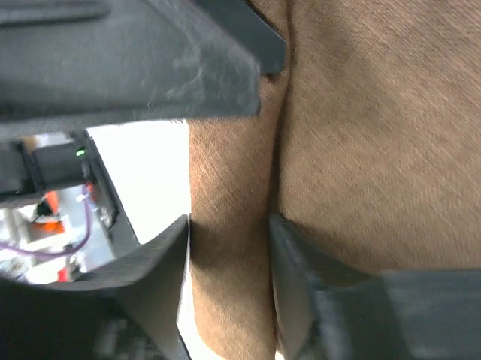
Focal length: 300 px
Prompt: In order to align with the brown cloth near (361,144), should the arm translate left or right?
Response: Right.

